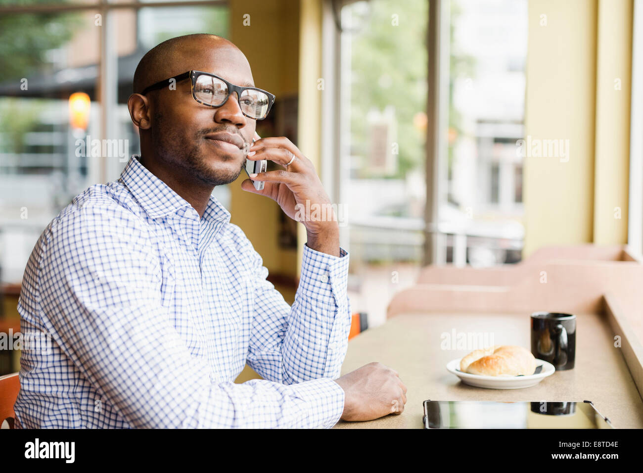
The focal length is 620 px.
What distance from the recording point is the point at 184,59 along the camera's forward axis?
131 centimetres

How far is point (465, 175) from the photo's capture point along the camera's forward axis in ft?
17.2

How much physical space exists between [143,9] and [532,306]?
4.93m

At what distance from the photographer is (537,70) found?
10.4ft

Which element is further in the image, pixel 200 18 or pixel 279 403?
pixel 200 18

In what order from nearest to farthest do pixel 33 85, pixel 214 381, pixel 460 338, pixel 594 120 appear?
pixel 214 381 < pixel 460 338 < pixel 594 120 < pixel 33 85

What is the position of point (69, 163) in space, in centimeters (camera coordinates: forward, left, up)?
(786, 317, 93)

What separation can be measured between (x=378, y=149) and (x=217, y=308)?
3.86 meters

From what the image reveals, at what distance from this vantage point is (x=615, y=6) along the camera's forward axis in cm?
290

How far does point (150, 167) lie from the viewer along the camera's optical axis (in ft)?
4.57

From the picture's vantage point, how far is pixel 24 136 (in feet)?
25.4

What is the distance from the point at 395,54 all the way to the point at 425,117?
101 centimetres

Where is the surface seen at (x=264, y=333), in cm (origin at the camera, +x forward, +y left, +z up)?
(154, 14, -24)

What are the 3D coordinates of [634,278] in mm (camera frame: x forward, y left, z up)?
(2189, -1101, -149)

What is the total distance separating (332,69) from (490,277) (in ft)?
9.62

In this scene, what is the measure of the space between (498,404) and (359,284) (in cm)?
430

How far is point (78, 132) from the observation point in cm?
764

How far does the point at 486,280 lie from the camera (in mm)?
2715

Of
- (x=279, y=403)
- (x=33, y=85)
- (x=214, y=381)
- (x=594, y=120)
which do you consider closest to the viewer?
(x=279, y=403)

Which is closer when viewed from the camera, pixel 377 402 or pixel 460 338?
pixel 377 402

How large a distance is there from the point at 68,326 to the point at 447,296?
5.32 feet

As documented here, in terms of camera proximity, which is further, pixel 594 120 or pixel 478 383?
pixel 594 120

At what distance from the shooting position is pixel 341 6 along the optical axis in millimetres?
5023
